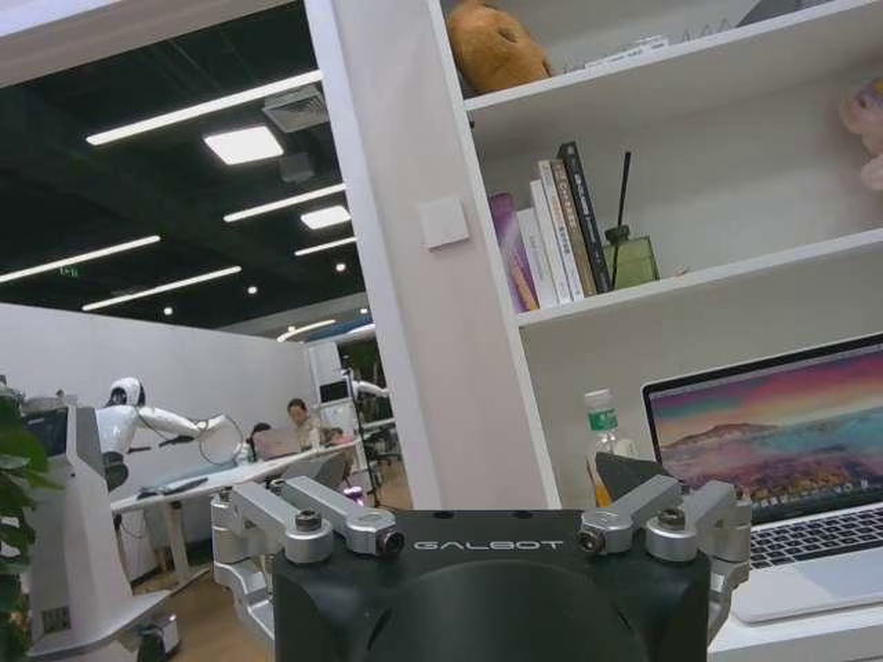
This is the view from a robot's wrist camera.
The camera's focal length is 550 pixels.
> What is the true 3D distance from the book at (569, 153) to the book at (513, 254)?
0.183 meters
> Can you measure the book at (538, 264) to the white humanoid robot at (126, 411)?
2.679 meters
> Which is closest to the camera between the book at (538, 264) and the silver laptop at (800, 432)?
the silver laptop
